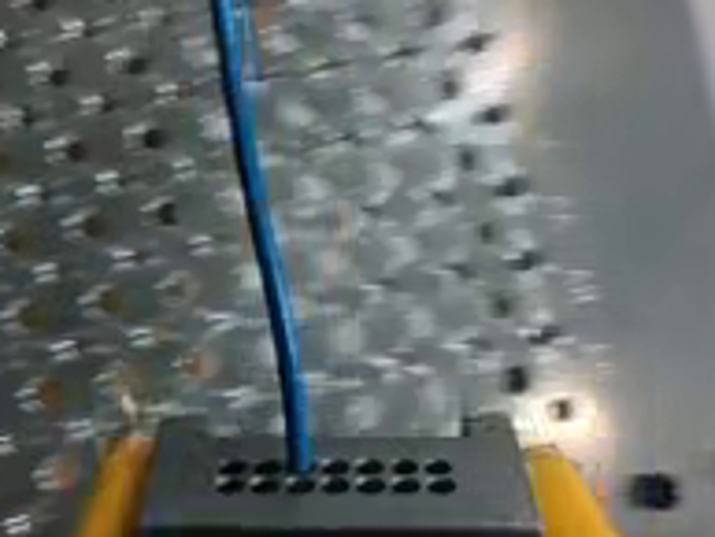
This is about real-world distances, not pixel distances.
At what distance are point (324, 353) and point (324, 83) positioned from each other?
71 millimetres

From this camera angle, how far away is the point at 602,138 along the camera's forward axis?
30.2 centimetres

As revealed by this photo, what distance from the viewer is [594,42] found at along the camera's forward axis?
1.000 feet

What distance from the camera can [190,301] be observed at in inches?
11.08

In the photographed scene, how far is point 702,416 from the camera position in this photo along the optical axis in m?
0.295

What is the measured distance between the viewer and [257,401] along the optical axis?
280 mm

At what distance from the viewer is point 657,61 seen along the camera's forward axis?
30.7 centimetres

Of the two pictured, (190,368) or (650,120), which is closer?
(190,368)

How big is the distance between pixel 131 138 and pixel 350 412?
0.090m

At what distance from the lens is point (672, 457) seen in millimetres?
292

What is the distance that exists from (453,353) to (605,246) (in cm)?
5.0

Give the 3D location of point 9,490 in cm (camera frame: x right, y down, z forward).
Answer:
(-8.6, 5.5, 26.9)

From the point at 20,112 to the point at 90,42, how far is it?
1.00 inches

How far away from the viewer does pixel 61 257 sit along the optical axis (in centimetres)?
27.9

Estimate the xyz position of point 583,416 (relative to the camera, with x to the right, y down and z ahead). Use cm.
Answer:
(5.9, 3.9, 29.1)

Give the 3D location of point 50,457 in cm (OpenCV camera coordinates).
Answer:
(-7.6, 4.7, 27.2)

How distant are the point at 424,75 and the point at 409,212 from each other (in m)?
0.037

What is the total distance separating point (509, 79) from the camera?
300mm

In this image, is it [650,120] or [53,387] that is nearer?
[53,387]

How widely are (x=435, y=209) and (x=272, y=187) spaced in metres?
0.043
